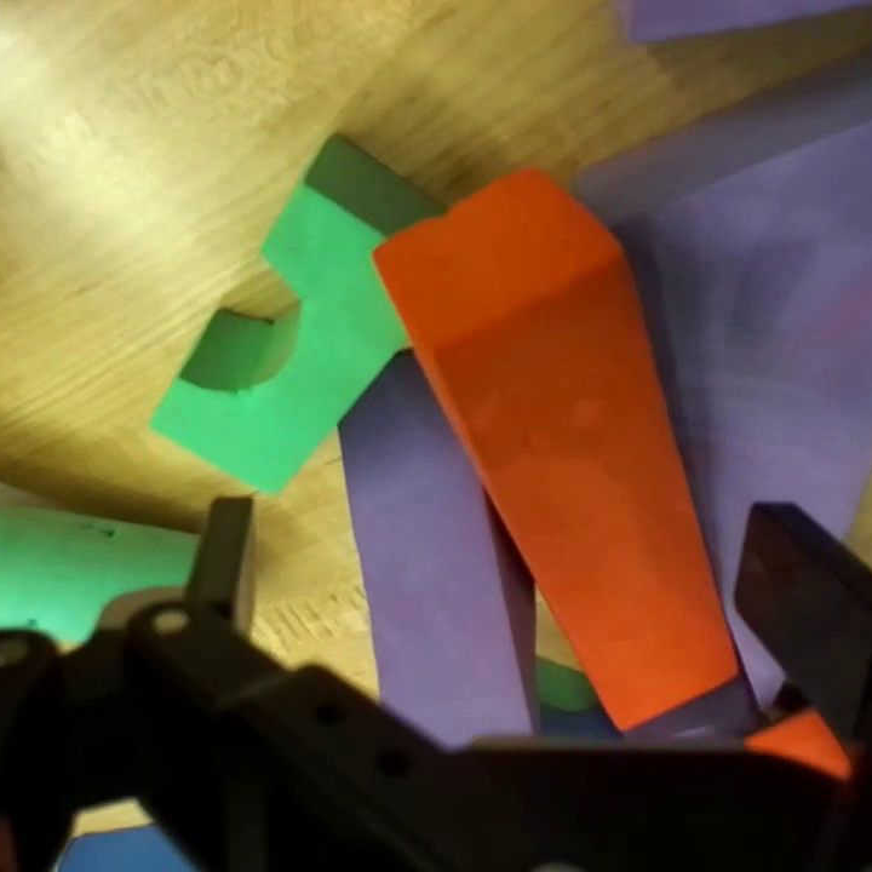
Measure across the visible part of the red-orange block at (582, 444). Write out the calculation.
True size ≈ 3.6 cm
Edges: (488, 491), (664, 405)
Size in pixels = √((664 - 488)² + (491 - 405)²) = 196 px
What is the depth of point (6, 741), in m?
0.091
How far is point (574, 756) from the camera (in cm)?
9.4
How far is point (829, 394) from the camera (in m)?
0.175
